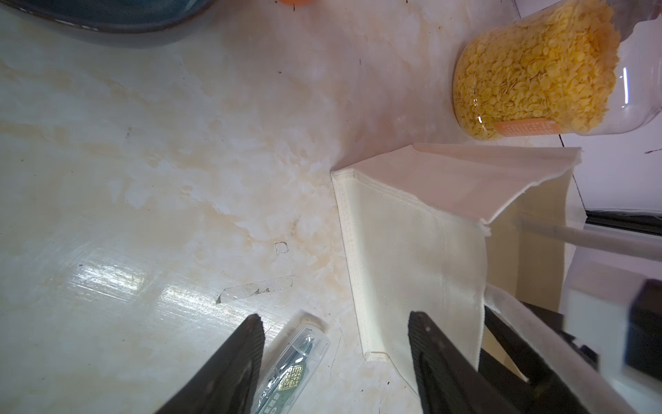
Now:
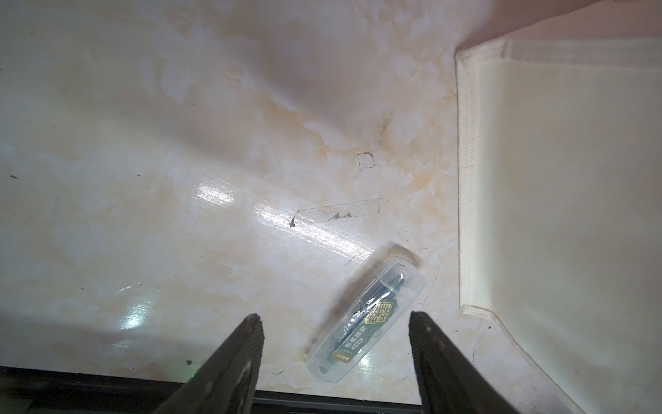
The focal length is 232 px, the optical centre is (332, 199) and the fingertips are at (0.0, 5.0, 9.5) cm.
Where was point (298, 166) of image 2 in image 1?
[228, 253]
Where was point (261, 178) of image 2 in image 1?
[196, 264]
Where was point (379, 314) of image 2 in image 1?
[291, 379]
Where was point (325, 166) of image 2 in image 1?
[250, 252]
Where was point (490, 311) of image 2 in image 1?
[384, 353]
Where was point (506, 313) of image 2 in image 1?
[395, 355]
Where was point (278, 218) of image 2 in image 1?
[206, 296]
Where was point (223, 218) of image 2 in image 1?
[155, 300]
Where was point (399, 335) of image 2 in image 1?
[311, 402]
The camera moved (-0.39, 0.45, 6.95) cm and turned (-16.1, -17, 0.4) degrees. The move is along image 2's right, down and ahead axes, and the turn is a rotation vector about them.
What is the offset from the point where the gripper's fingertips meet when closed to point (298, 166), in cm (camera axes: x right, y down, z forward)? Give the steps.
In image 1: (228, 253)
Lens distortion: small, but non-square pixels can throw off triangulation
Depth by eye ~ 15.1 cm
Right of the camera ~ -2.3 cm
Down from the camera ~ -2.0 cm
Offset = (right, down, depth) - fingertips = (-2.3, -2.0, 15.1) - (0.0, 5.0, 9.5) = (-2.3, -7.0, 5.6) cm
Between the fingers? no
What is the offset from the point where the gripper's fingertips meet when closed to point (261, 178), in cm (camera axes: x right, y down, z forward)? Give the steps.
In image 1: (196, 264)
Lens distortion: small
With the camera's turn undone = (196, 264) rotated by (16.1, 17, -0.4) degrees = (280, 194)
Parallax in x = 280 - 261 = 19 px
Pixels from centre = 280 - 332 = -52 px
Depth = (focal length * move right - pixels from centre * move ahead) / parallax = (232 * (-0.39) - (-52) * 6.95) / 19 = (-90.48 - (-361.4)) / 19 = 270.92 / 19 = 14.3 cm
Right of the camera = (x - centre x) * depth / focal length = (261 - 332) * 14.3 / 232 = -4.4 cm
Down from the camera = (y - centre y) * depth / focal length = (178 - 199) * 14.3 / 232 = -1.3 cm
Offset = (right, down, depth) - fingertips = (-4.4, -1.3, 14.3) - (0.0, 5.0, 9.5) = (-4.4, -6.3, 4.8) cm
Between the fingers? no
